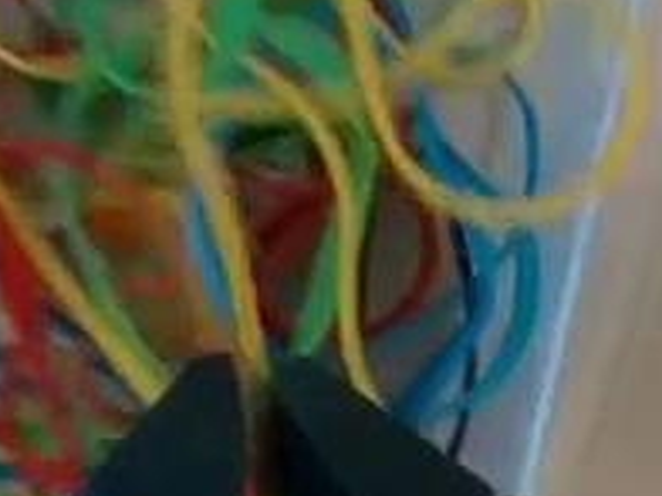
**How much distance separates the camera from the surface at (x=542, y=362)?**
7.7 in

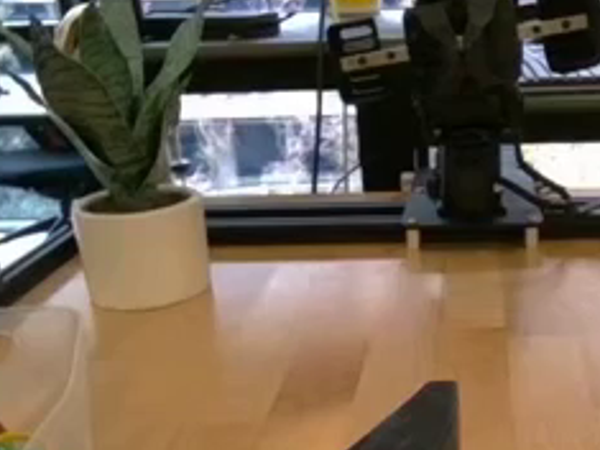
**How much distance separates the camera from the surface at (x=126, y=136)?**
25.3 in

